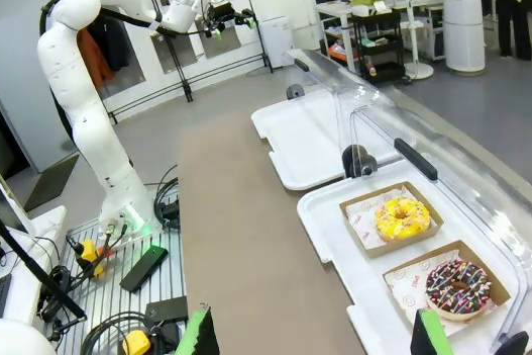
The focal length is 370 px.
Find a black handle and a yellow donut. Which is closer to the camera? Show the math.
Black handle: pixel (403, 148), depth ≈ 45.4 cm
Yellow donut: pixel (401, 218), depth ≈ 59.7 cm
Compare the depths: 45.4 < 59.7
Closer to the camera: black handle
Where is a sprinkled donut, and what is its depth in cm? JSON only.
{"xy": [459, 285], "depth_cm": 46.1}
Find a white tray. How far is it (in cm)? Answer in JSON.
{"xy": [383, 331], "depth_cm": 47.7}
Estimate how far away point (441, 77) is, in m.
3.167
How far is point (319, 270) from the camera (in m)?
0.596
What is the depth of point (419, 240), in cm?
56.8
